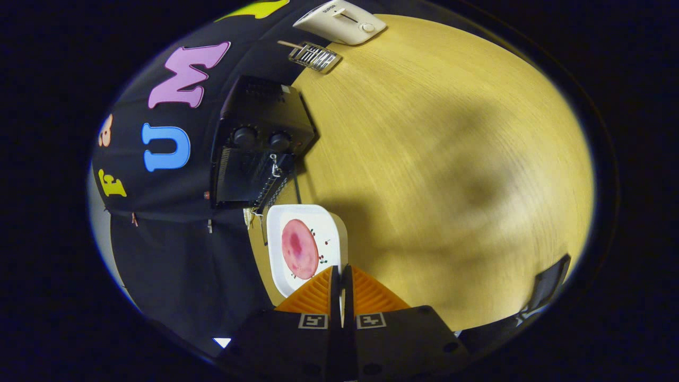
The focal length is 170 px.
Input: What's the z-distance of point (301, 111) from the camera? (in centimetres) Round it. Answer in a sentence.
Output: The camera sees point (301, 111) at a depth of 32 cm.
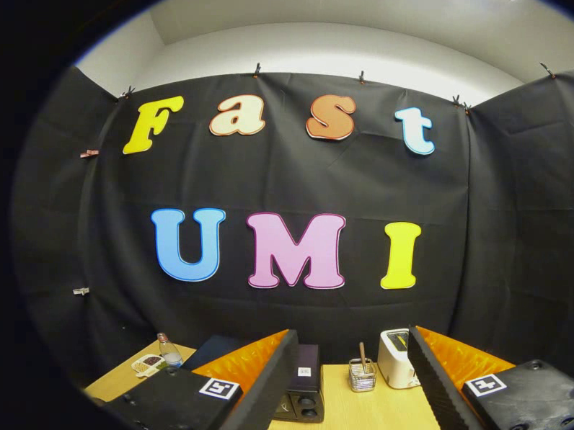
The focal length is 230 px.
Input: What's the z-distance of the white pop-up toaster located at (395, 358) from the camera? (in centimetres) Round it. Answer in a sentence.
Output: The camera sees the white pop-up toaster located at (395, 358) at a depth of 51 cm.
